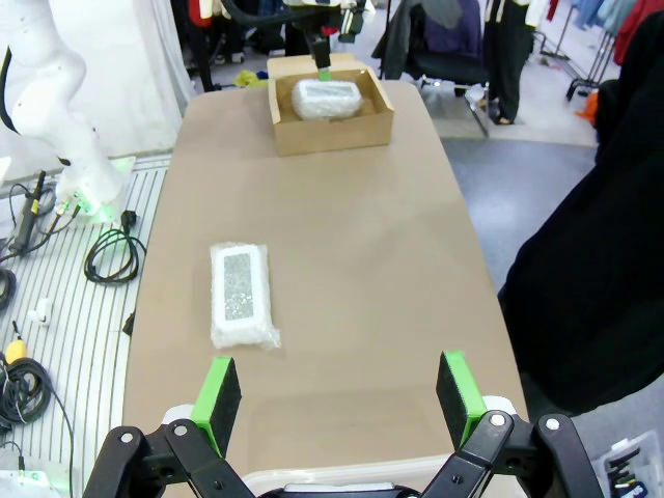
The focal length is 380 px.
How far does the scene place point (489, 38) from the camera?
74.81 inches

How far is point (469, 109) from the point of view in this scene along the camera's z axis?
7.833 ft

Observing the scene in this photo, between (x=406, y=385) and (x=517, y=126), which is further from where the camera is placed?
(x=517, y=126)

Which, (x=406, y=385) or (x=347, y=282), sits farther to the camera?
(x=347, y=282)

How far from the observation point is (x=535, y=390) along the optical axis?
0.66 meters

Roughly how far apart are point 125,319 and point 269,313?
38.0 centimetres

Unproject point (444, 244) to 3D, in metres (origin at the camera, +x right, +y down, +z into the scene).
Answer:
(0.195, -0.022, 0.641)

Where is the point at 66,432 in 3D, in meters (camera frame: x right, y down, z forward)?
(-0.526, 0.347, 0.559)

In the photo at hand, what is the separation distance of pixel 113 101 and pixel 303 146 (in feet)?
5.16

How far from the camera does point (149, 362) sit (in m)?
0.52

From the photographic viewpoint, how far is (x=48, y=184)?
917mm

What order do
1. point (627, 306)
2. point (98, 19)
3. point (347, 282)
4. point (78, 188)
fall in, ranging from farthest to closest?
1. point (98, 19)
2. point (78, 188)
3. point (347, 282)
4. point (627, 306)

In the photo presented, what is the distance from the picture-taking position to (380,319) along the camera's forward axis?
56.6cm

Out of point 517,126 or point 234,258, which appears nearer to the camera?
point 234,258

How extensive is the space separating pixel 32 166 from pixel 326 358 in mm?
2471

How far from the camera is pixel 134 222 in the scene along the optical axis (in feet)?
2.71

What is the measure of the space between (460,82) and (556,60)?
7.213ft

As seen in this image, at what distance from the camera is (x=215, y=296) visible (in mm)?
522

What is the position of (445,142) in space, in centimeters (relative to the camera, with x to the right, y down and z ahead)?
(69.0, -69.9, 217.8)

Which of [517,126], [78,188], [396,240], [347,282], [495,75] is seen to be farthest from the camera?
[517,126]

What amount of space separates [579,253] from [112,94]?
2.11m

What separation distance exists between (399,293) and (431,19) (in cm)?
206.0

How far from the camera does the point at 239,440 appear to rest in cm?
46.3
